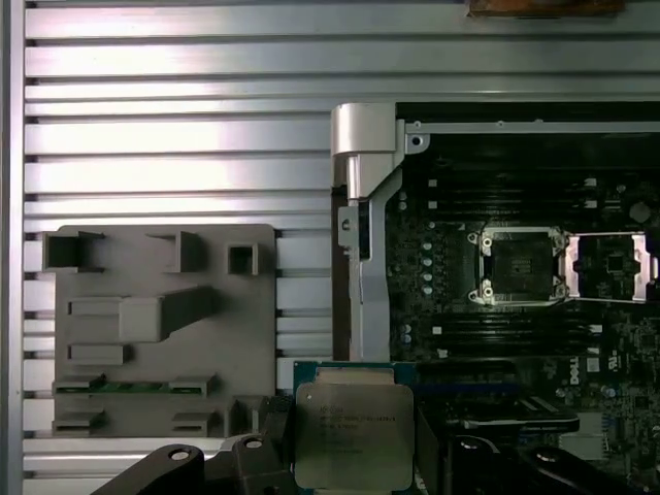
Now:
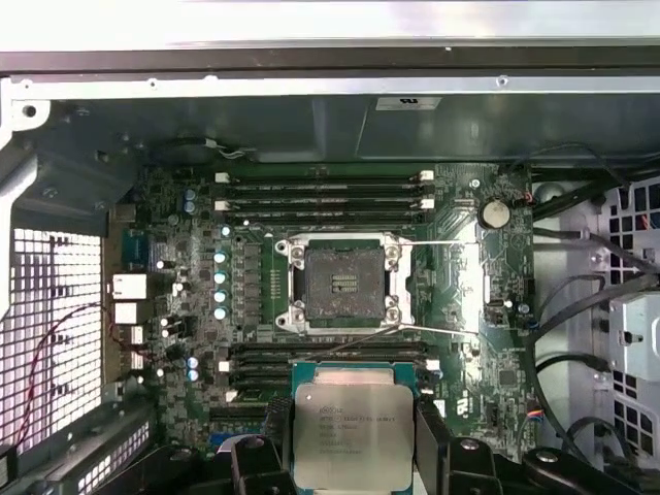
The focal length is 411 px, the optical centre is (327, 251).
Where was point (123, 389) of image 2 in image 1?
hidden
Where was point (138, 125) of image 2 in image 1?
hidden
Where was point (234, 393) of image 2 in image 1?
[445, 351]
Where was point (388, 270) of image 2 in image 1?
[555, 256]
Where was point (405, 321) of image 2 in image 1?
[573, 295]
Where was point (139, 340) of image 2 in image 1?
hidden
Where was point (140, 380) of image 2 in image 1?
hidden
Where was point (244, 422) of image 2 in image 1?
[444, 375]
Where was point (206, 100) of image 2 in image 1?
[529, 135]
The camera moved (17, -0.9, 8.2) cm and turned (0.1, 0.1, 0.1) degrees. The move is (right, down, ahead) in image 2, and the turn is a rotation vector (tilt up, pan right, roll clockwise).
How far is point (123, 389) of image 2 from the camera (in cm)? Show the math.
Same point in image 1: hidden, so can't triangulate
Estimated depth ≈ 28.3 cm
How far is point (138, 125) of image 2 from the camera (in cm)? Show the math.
Same point in image 1: hidden, so can't triangulate
Estimated depth ≈ 22.7 cm
